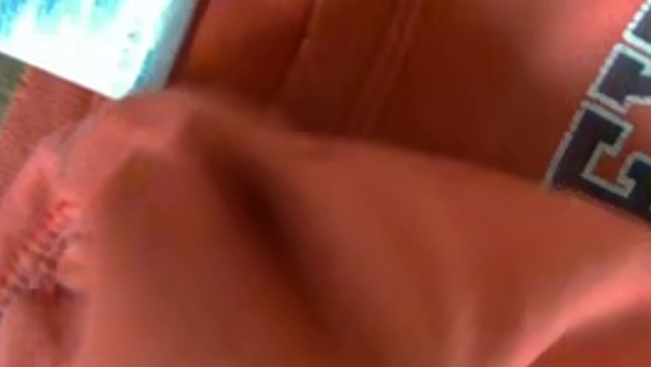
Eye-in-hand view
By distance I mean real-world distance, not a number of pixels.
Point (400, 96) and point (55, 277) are 7.4 centimeters apart.
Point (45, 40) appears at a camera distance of 14.6 centimeters.
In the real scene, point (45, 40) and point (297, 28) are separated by 4.7 centimeters, point to point.
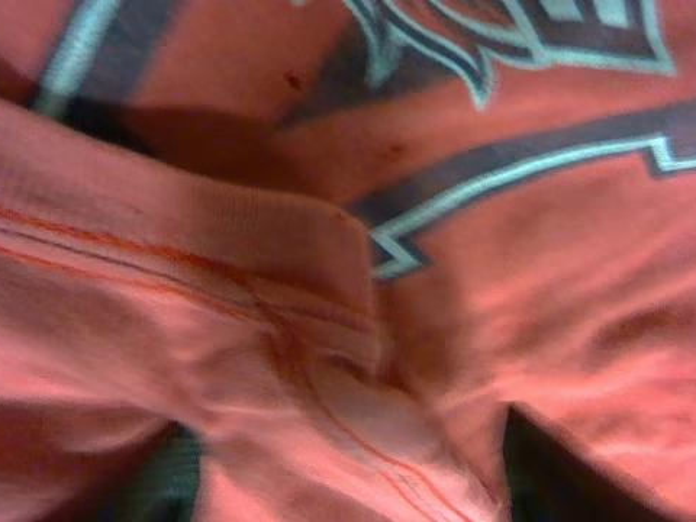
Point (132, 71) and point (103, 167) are 1.5 centimeters apart.
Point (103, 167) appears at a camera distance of 7.3 centimeters.
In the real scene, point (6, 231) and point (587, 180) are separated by 10.3 centimeters, point to point.
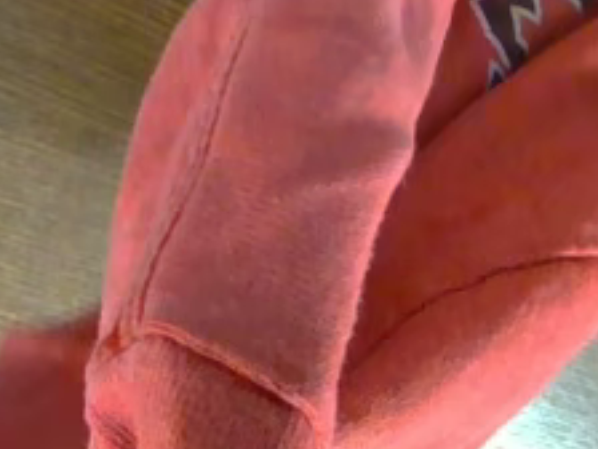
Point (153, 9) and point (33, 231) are 7.0 centimeters apart.
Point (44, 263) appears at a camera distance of 24.6 centimeters.
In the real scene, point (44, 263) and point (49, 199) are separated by 1.9 centimeters, point to point.
